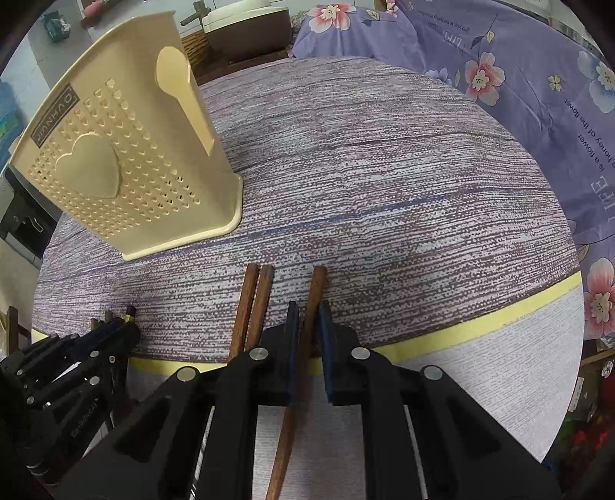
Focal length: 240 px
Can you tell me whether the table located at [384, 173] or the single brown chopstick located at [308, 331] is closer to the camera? single brown chopstick
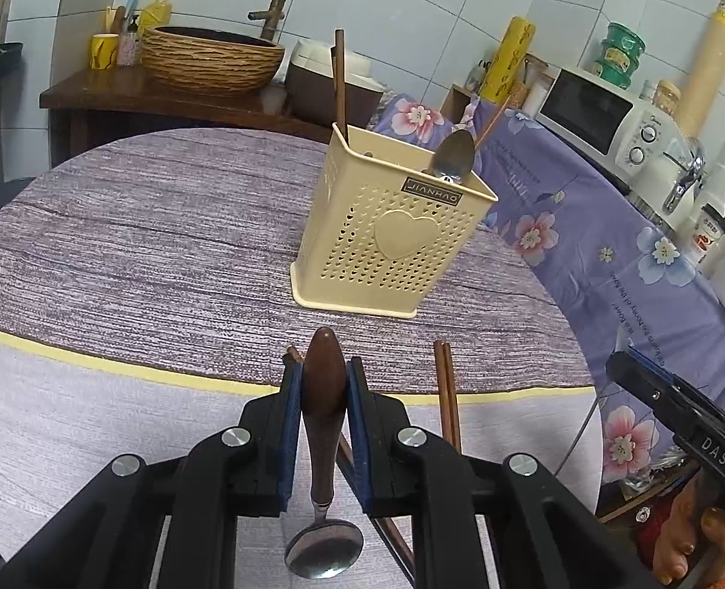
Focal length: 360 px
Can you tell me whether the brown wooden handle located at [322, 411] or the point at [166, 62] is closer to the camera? brown wooden handle located at [322, 411]
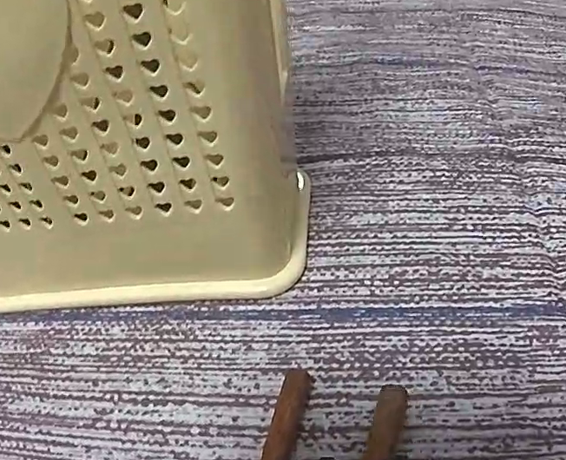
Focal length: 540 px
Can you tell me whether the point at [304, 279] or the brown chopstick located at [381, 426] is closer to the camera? brown chopstick located at [381, 426]
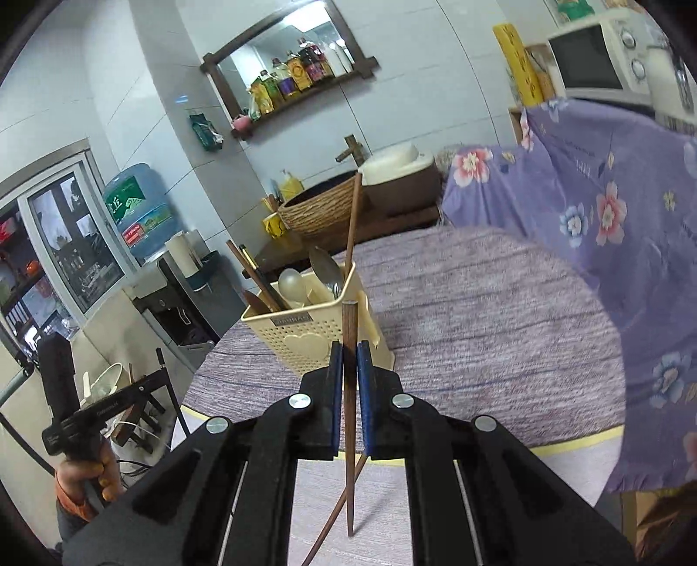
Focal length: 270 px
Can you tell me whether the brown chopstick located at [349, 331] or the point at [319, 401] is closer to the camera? point at [319, 401]
